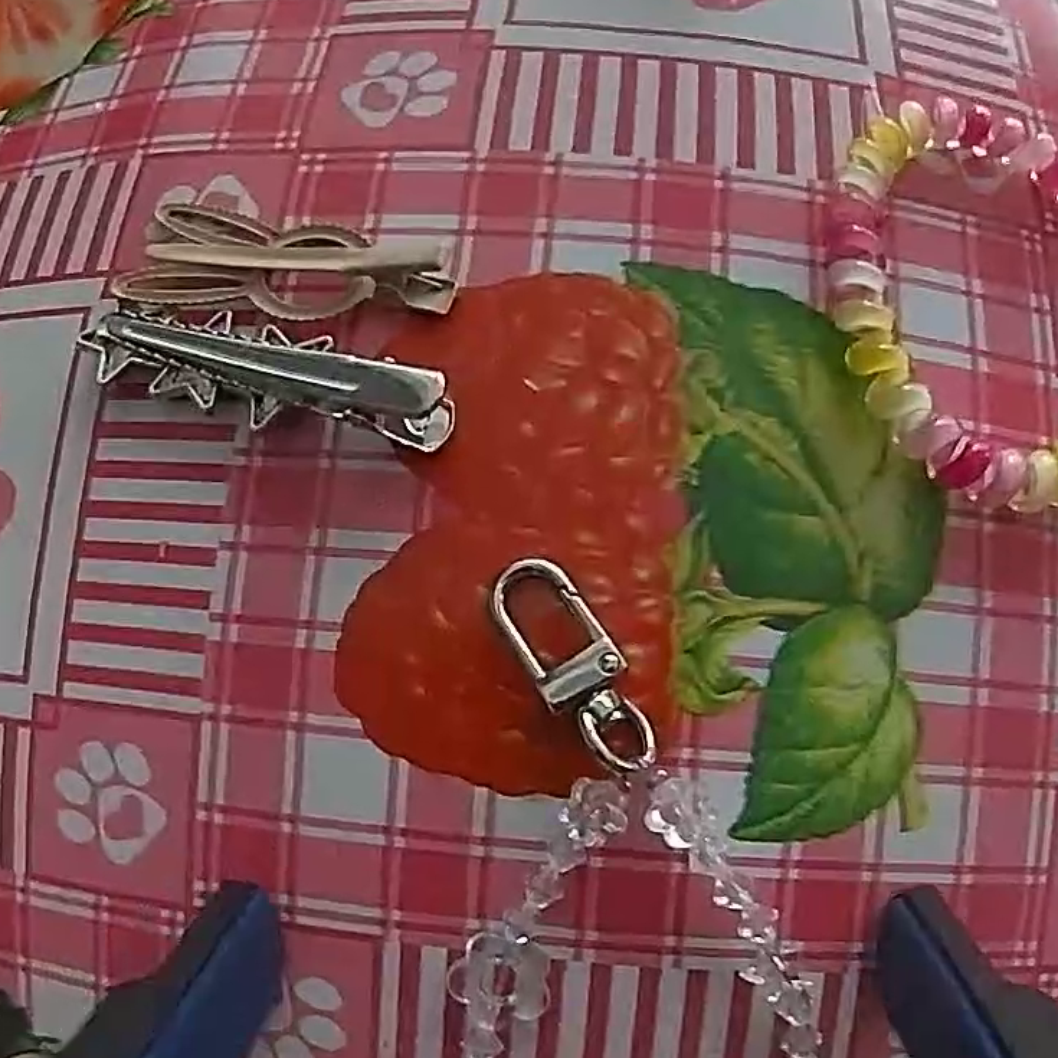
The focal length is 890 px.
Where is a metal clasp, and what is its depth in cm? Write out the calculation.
Location: (580, 683)
Endpoints: (507, 567), (647, 768)
Apparent size = sqrt((647 - 507)**2 + (768 - 567)**2) = 245 px
Physical size ~ 3.3 cm
Distance = focal length * physical size / apparent size = 890 * 3.3 / 245 = 12.0 cm
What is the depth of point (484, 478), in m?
0.122
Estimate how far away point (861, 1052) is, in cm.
11.7
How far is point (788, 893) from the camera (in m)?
0.118
